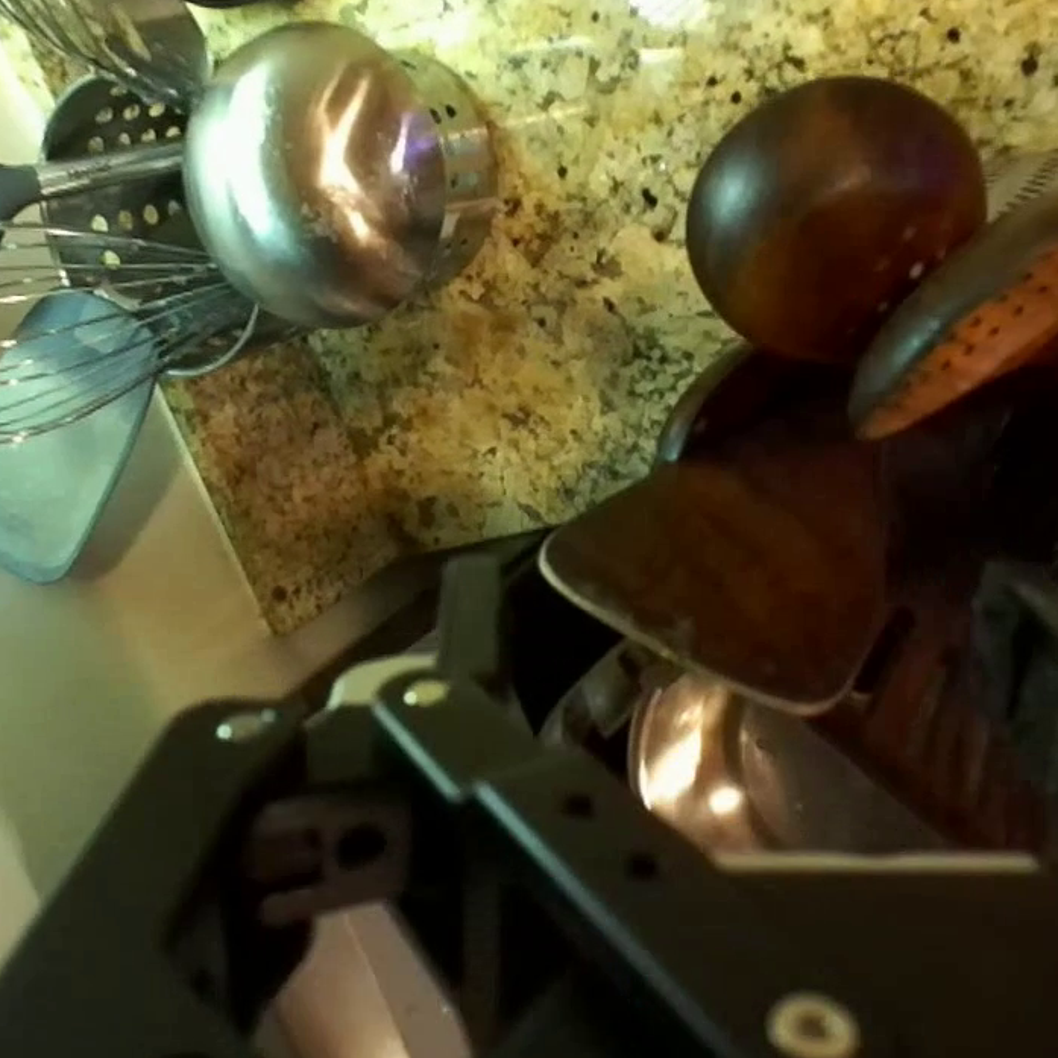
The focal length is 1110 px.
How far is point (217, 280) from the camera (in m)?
0.477
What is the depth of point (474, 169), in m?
0.545
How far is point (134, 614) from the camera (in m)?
0.550
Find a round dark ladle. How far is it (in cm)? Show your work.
Position in the image: (837, 214)
Edge pixels: (744, 117), (902, 287)
Size in pixels = sqrt((902 - 744)^2 + (287 - 117)^2) = 232 px
True size: about 5.8 cm
Distance = focal length * true size / size in pixels = 1110 * 5.8 / 232 = 27.8 cm
